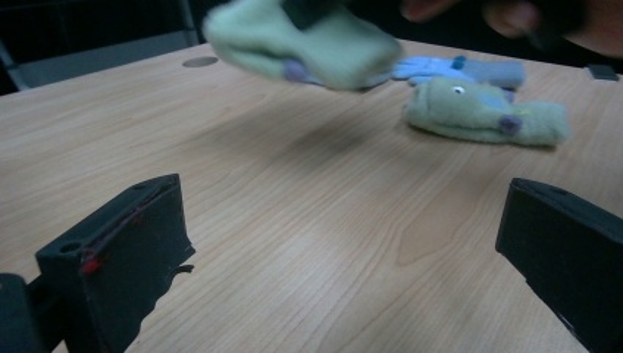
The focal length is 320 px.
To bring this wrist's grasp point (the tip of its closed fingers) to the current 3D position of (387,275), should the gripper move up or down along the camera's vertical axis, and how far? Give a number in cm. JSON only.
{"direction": "down", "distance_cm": 4.0}

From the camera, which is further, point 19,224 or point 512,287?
point 19,224

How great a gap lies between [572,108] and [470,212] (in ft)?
0.636

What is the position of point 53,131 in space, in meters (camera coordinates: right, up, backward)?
(-0.238, 0.042, -0.292)

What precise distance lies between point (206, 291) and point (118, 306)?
3.64 inches

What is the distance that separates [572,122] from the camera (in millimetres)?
263

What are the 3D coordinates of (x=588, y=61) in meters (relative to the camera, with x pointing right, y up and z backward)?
(0.337, 0.141, -0.386)

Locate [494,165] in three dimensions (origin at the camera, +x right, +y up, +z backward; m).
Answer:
(0.127, 0.008, -0.220)

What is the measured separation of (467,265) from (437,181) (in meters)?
0.067

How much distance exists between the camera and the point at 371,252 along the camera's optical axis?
0.164 m

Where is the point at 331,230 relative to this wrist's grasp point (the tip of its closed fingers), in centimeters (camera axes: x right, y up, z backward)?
(0.1, -2.2, -6.4)

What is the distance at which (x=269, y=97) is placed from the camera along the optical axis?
331mm

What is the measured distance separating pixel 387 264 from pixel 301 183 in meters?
0.080

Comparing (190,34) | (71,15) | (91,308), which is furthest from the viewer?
(190,34)

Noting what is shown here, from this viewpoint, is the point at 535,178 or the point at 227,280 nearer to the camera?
the point at 227,280

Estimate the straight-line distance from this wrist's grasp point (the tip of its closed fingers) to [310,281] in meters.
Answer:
0.058

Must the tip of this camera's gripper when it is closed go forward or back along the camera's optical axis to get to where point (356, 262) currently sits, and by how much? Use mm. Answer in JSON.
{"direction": "forward", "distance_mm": 46}

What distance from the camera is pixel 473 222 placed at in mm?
177

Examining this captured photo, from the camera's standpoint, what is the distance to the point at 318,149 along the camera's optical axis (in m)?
0.246

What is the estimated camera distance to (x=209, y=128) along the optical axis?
283 millimetres

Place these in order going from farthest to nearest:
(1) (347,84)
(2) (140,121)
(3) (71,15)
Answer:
(3) (71,15)
(2) (140,121)
(1) (347,84)

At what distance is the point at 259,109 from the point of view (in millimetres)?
310

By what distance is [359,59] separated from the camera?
179 mm

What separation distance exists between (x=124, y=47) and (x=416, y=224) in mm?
1781

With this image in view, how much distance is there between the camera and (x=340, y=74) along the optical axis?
0.576 ft

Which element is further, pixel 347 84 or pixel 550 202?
pixel 347 84

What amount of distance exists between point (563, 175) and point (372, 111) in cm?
15.2
